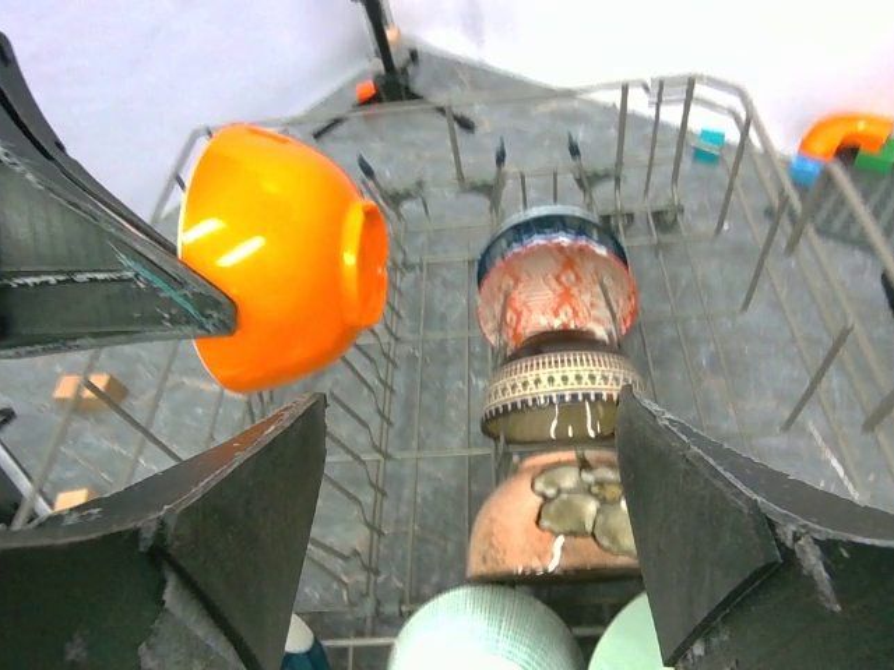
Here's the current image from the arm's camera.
The tan bowl located at 551,531 sits 16.6 cm from the gripper's fingertips.
